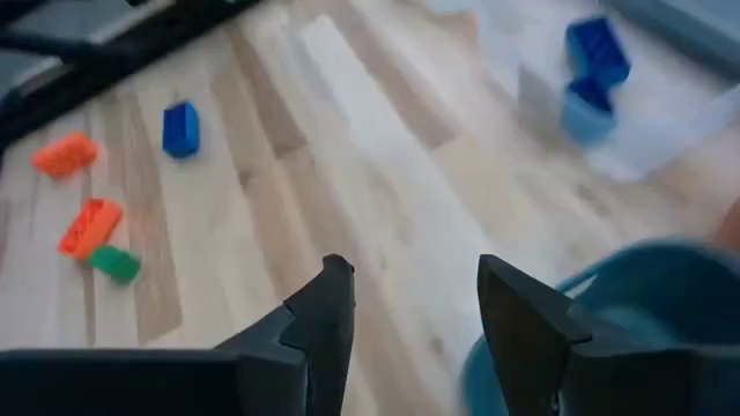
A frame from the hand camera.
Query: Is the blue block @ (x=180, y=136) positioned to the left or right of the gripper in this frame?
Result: Left, judging by the image.
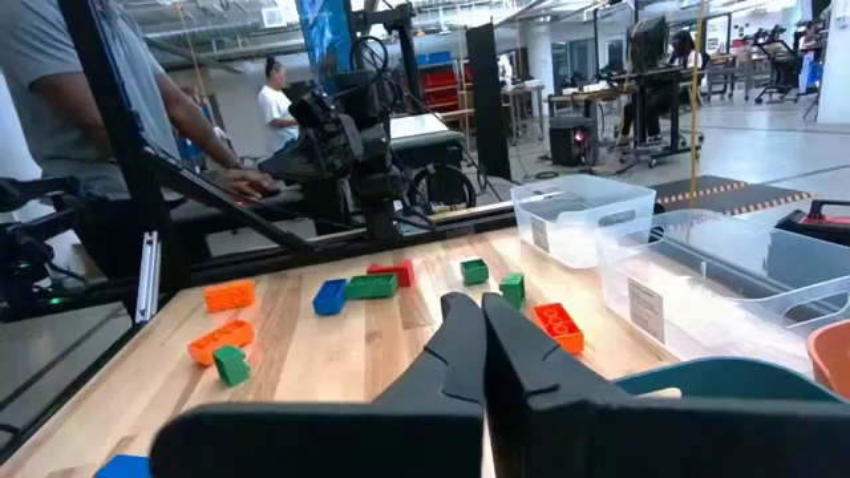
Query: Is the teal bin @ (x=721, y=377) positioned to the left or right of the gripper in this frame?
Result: Right, judging by the image.
